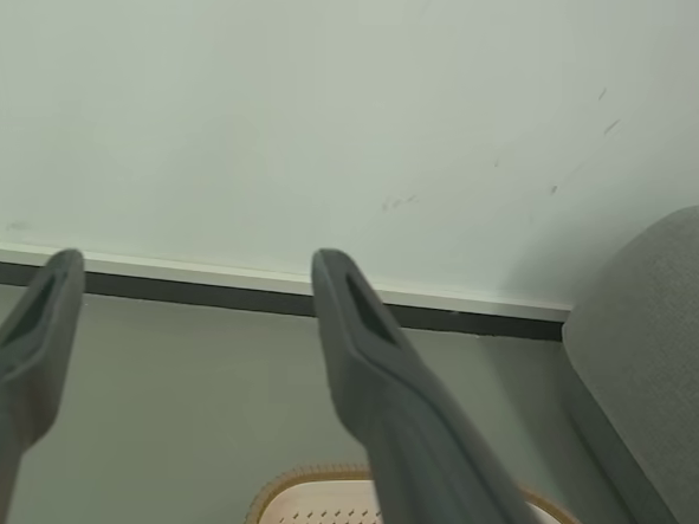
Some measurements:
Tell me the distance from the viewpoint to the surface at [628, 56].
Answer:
70.9 cm
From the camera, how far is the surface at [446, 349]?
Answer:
86.9 cm
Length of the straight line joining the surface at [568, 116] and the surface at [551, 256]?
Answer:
20.1 cm
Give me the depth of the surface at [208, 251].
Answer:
72.9 cm
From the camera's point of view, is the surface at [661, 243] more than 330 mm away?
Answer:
yes
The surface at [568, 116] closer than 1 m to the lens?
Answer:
yes
